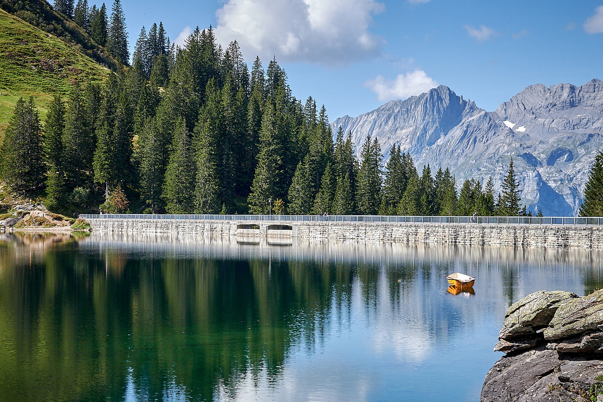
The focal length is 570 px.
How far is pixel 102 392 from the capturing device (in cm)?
2319

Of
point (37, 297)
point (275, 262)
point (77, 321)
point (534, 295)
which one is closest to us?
point (534, 295)

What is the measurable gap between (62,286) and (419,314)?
3055cm

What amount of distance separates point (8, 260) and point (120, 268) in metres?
13.7

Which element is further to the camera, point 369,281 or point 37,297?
point 369,281

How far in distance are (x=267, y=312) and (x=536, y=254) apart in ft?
159

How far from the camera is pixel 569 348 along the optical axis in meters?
19.6

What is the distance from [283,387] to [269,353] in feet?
17.9

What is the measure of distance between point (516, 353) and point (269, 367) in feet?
37.6

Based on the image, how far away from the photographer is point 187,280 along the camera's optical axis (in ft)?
180

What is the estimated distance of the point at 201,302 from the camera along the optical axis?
4422cm

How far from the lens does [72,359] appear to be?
2749cm

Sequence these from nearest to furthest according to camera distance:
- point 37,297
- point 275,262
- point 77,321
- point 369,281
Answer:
1. point 77,321
2. point 37,297
3. point 369,281
4. point 275,262

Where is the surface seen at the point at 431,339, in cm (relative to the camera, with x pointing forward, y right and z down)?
(3373, 758, 814)

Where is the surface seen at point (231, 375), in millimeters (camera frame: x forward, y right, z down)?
(26235, -3261, 8123)

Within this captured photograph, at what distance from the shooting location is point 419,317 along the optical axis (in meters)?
39.5

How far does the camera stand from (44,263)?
62.7 meters

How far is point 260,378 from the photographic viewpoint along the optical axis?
85.3 feet

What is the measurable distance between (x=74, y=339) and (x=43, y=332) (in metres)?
2.69

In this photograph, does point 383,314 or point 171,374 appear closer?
point 171,374

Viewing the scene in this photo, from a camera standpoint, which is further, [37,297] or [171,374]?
[37,297]

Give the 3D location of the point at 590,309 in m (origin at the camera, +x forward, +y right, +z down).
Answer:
(19.45, 9.62, 3.63)

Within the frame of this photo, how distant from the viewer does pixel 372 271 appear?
6245cm
